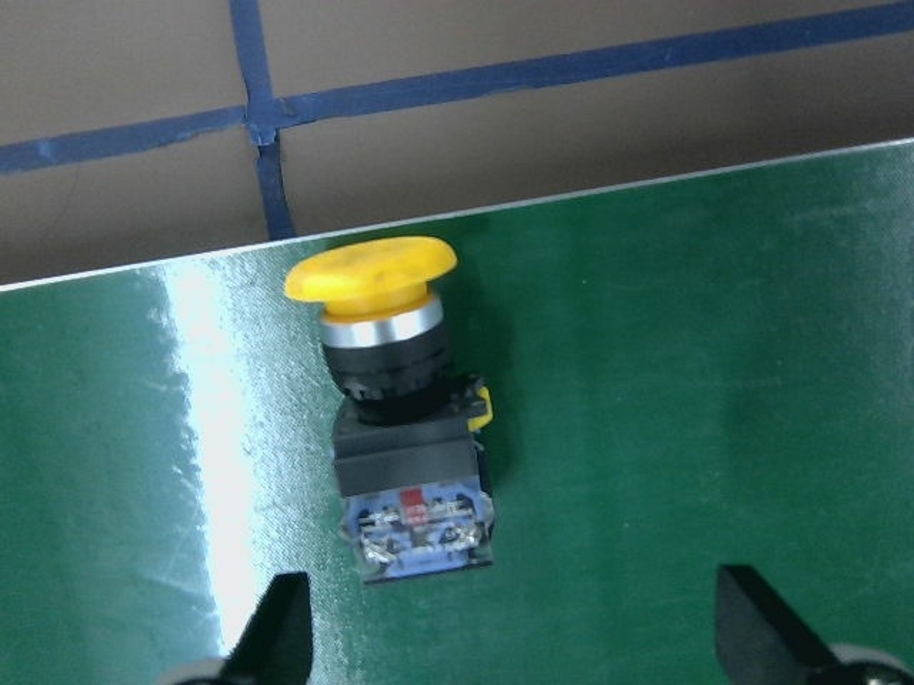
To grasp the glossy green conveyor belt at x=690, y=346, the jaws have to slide right.
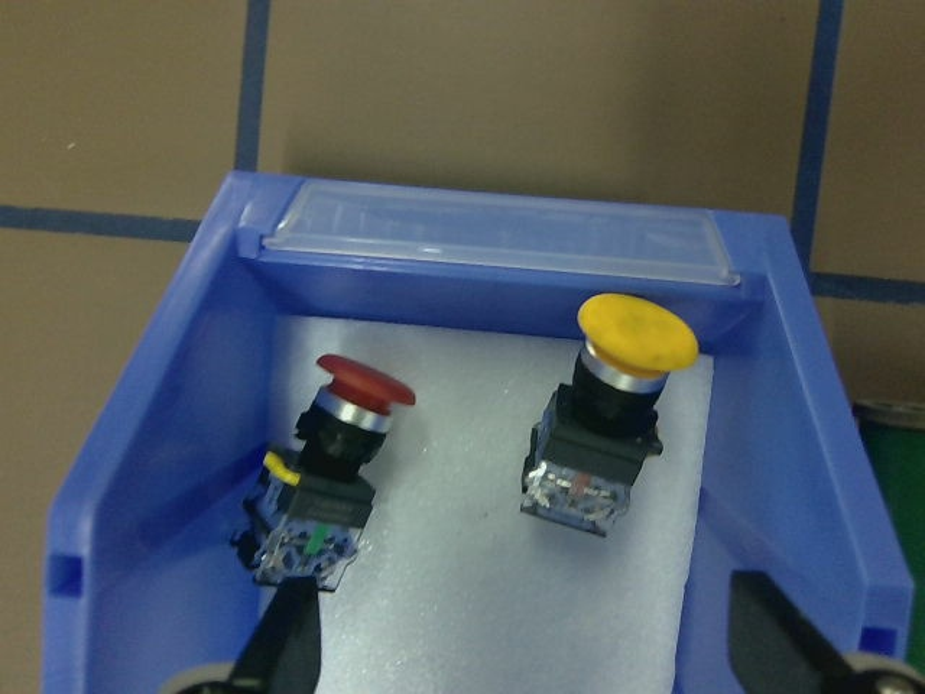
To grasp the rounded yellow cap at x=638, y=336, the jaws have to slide right.
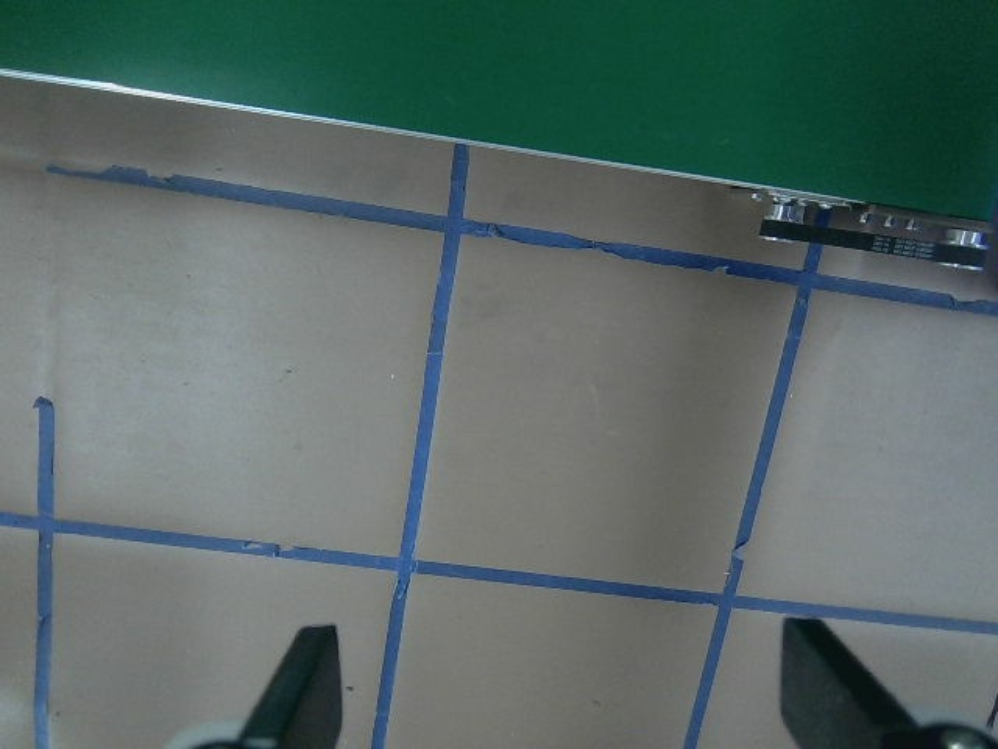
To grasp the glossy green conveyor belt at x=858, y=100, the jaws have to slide right.
